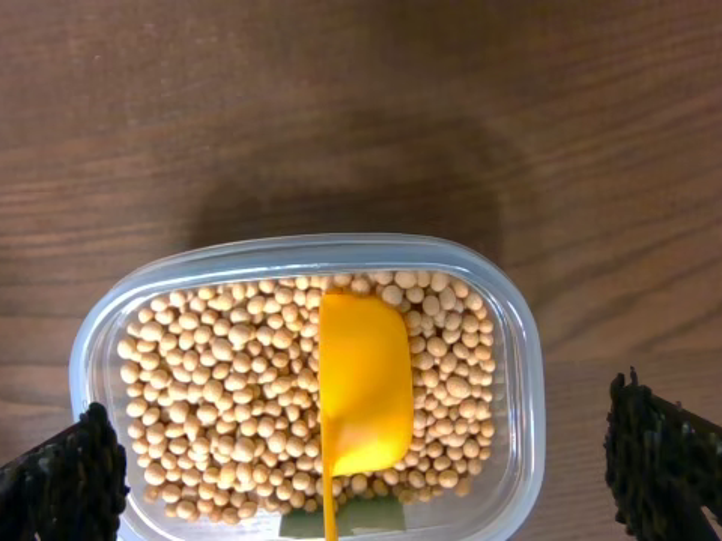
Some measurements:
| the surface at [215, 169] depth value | 0.224 m |
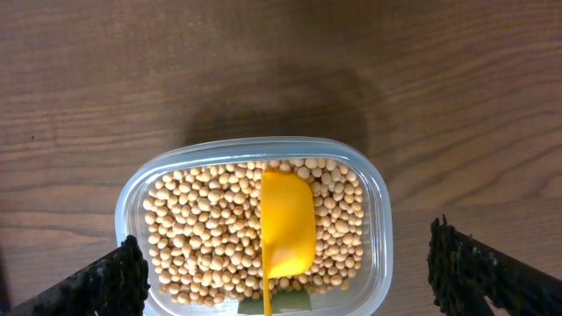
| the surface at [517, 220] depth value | 0.235 m |
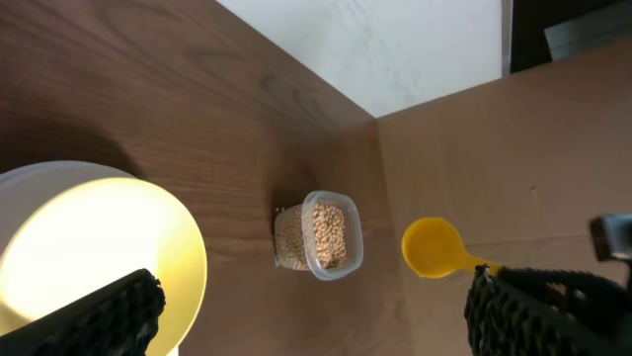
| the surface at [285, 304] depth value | 0.447 m |
